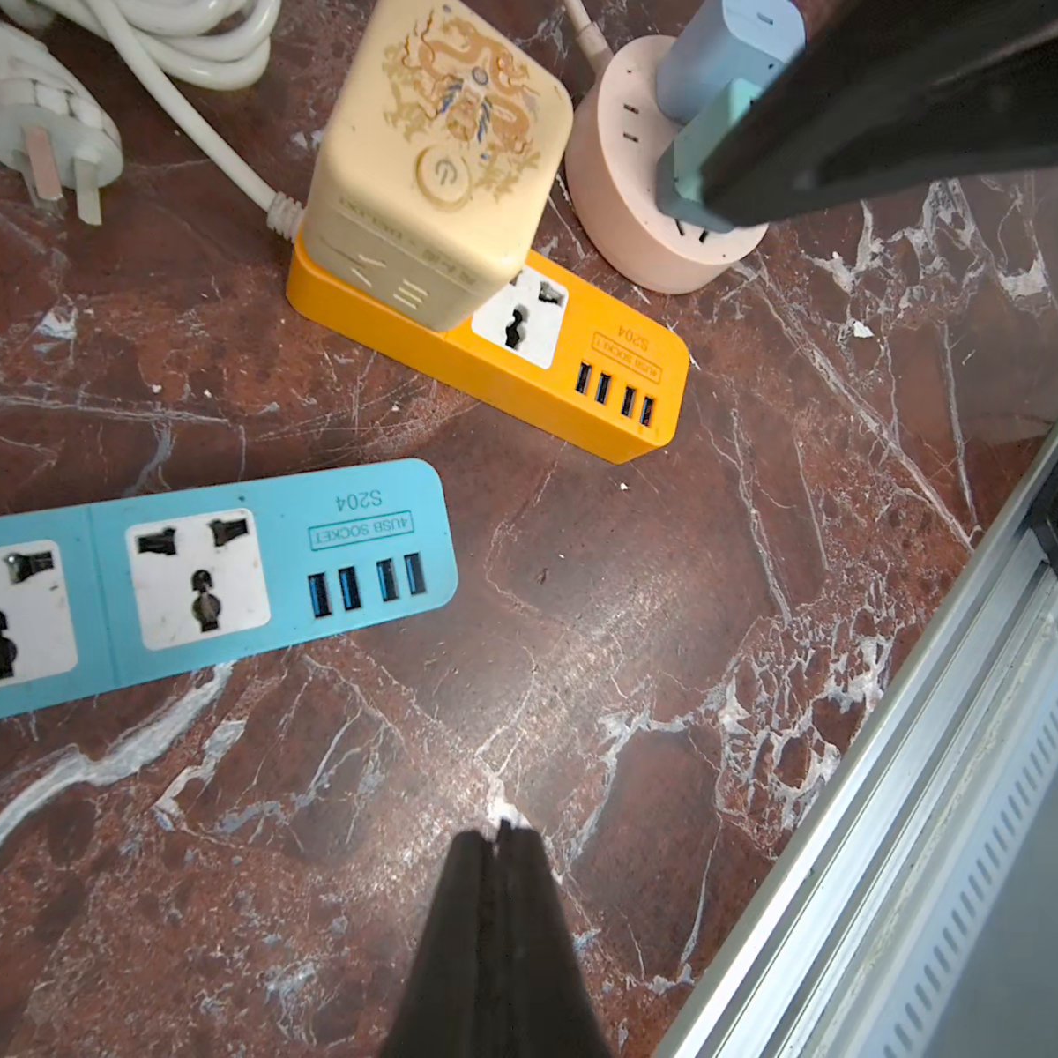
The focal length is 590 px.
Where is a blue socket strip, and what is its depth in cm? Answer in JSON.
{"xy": [132, 596], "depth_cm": 16.6}
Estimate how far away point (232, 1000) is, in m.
0.19
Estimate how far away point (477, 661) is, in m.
0.23
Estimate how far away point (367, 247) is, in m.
0.17
